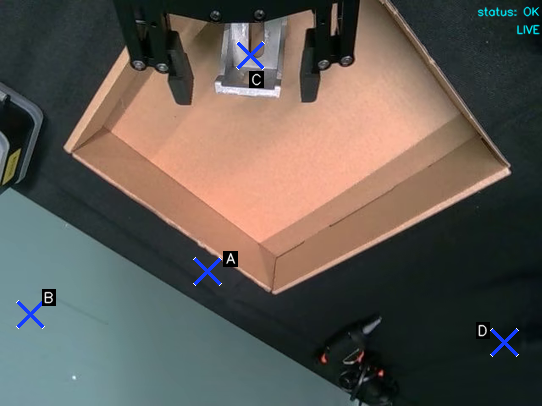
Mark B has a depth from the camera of 499 millimetres.
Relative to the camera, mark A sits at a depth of 355 millimetres.
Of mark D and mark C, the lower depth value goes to mark C.
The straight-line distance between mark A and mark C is 234 millimetres.
